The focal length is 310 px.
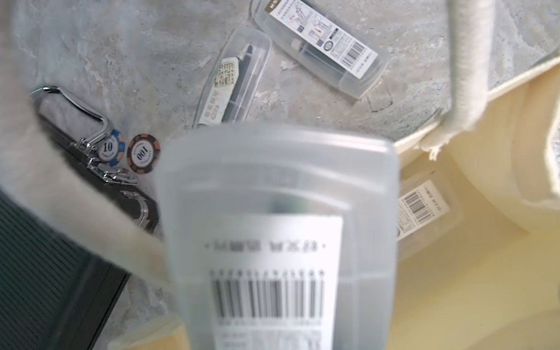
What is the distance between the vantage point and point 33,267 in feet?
0.92

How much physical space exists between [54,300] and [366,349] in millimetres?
307

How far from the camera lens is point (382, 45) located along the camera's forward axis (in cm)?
27.9

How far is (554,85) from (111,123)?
1.231 ft

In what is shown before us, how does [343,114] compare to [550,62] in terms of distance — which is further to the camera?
[343,114]

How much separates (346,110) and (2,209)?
0.34m

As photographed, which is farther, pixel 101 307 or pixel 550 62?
pixel 101 307

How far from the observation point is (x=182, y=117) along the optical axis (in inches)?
12.93

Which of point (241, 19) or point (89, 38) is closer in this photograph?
point (241, 19)

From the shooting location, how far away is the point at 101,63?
366 millimetres

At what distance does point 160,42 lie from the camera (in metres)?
0.35

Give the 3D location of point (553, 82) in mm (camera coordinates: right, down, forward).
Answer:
(101, -32, 112)

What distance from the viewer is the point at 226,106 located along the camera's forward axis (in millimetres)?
294

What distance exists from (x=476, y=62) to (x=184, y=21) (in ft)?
1.07

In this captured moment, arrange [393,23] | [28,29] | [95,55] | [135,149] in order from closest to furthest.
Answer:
[393,23]
[135,149]
[95,55]
[28,29]

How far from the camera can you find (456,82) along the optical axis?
91mm

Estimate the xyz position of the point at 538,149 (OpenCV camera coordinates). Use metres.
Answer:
(0.100, -0.009, 0.116)

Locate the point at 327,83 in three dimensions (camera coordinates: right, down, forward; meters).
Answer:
(0.045, -0.079, 0.287)

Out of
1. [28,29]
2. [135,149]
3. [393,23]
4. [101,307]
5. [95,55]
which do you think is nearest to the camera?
[393,23]

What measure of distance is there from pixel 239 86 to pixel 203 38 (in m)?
0.08

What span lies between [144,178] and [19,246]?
0.396 feet

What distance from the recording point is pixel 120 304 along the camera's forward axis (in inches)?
12.74

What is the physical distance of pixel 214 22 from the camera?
330mm
